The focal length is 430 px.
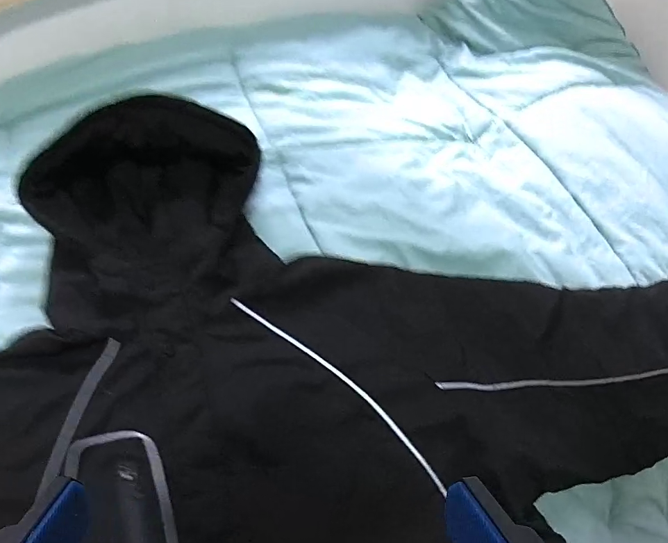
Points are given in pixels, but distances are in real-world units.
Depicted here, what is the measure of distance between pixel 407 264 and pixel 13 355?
16.10 inches

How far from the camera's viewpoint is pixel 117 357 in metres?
0.336

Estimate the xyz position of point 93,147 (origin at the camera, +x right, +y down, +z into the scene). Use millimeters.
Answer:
(-256, -149, 406)

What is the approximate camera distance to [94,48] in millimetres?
592

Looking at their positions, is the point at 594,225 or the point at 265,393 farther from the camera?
the point at 594,225

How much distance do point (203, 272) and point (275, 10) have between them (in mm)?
570

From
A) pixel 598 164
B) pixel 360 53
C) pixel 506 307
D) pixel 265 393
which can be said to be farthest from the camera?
pixel 360 53

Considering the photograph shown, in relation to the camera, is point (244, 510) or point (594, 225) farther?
point (594, 225)

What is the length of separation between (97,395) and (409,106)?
595mm

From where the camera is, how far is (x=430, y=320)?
0.398m

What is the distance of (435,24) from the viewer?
743mm

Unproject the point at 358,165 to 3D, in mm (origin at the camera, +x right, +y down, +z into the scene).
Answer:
(34, -139, 545)

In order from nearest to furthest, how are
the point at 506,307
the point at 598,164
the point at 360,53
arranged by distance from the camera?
1. the point at 506,307
2. the point at 598,164
3. the point at 360,53

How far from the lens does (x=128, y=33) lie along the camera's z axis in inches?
23.72

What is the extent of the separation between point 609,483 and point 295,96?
0.639 meters

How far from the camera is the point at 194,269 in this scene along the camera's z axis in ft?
1.275

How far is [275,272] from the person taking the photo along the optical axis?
15.84 inches

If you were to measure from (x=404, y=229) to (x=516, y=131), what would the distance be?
0.286 m

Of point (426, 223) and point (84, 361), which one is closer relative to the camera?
point (84, 361)

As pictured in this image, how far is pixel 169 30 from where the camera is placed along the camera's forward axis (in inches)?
24.92

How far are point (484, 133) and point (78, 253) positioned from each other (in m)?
0.577

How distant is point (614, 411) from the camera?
351mm

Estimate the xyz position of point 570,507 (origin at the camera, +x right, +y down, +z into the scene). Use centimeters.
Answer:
(22.8, 19.8, 30.5)
